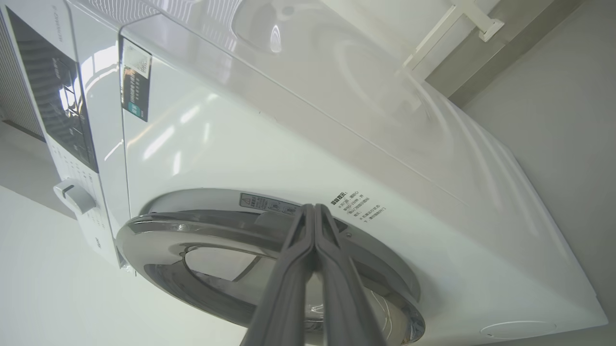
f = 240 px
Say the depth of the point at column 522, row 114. The depth is 25.5 in.
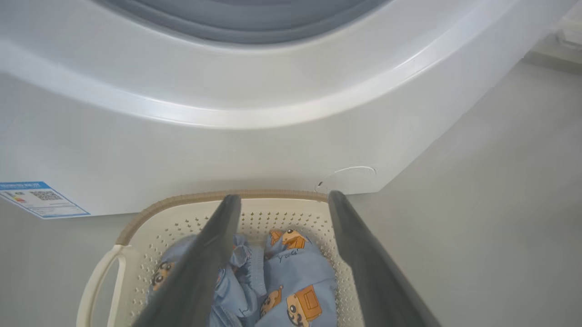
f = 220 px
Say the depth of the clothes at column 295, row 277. The depth is 10.9 in.
